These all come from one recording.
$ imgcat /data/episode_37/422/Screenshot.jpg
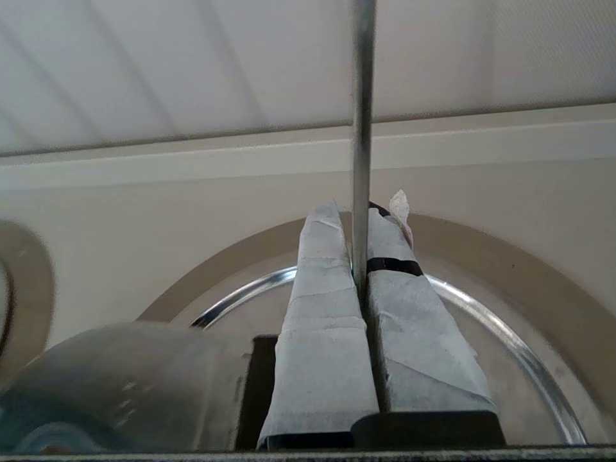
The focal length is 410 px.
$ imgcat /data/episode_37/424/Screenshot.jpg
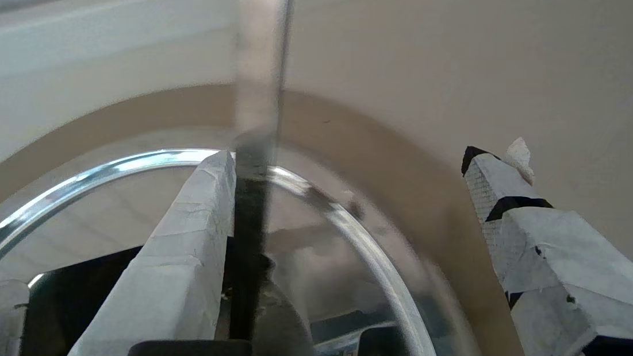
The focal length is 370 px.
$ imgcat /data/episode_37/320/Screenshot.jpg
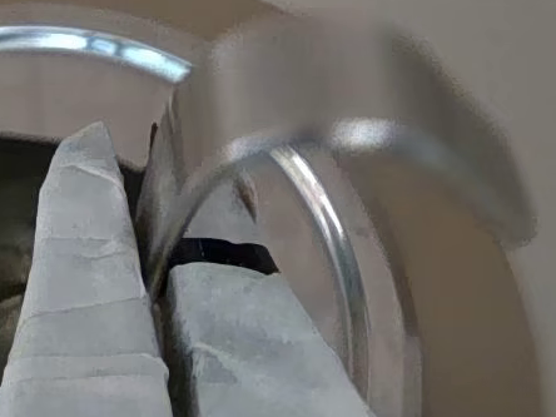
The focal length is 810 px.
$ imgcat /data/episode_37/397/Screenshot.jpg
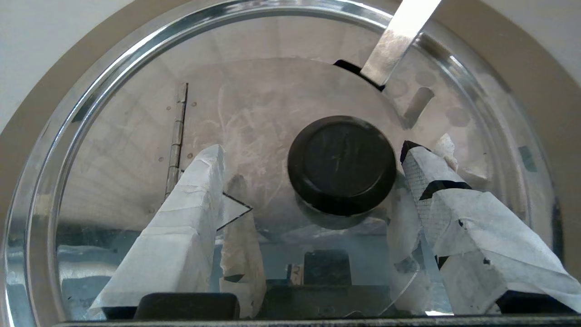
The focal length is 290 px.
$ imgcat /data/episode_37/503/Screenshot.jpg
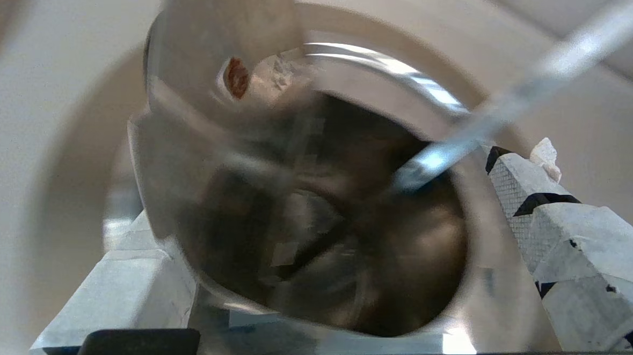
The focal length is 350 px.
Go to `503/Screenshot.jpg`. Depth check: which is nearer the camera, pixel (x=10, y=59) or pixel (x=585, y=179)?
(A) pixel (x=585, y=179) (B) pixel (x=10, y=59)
(B) pixel (x=10, y=59)

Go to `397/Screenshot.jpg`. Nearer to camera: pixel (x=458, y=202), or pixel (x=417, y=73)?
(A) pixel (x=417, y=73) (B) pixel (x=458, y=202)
(B) pixel (x=458, y=202)

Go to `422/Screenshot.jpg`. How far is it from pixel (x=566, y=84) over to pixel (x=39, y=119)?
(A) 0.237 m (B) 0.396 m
(B) 0.396 m

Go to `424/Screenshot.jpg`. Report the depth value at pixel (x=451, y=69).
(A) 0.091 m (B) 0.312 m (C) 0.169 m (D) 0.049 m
(C) 0.169 m

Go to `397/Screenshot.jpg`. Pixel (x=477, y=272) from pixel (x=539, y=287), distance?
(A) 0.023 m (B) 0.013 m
(B) 0.013 m

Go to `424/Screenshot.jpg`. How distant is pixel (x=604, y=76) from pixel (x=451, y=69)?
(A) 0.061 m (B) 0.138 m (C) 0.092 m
(A) 0.061 m

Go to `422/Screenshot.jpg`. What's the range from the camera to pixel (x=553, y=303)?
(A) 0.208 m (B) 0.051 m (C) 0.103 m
(A) 0.208 m

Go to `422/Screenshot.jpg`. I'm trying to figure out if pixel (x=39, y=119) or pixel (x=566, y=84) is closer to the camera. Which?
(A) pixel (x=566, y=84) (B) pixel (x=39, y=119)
(A) pixel (x=566, y=84)

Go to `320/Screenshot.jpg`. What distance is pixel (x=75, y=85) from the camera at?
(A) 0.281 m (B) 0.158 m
(A) 0.281 m

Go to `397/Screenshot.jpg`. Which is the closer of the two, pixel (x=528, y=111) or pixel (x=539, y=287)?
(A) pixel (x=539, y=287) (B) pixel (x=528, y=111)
(A) pixel (x=539, y=287)

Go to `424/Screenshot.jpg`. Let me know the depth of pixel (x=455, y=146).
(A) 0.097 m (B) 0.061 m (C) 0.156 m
(C) 0.156 m

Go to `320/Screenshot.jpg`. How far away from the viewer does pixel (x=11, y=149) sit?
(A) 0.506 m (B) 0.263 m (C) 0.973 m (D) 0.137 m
(B) 0.263 m

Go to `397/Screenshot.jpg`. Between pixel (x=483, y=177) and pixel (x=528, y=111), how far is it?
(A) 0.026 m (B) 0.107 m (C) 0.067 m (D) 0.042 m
(D) 0.042 m

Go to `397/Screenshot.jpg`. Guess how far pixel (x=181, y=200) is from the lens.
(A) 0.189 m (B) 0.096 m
(B) 0.096 m

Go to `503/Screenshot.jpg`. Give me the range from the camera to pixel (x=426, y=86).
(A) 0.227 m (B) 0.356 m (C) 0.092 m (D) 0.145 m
(A) 0.227 m

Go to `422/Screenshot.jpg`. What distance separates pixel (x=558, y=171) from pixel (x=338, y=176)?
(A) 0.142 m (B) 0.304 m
(A) 0.142 m

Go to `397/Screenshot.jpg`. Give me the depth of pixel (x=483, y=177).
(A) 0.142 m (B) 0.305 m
(A) 0.142 m

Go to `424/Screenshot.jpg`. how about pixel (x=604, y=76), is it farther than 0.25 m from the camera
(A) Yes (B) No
(B) No

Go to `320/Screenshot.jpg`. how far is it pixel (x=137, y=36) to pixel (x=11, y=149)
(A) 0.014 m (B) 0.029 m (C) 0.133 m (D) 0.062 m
(D) 0.062 m

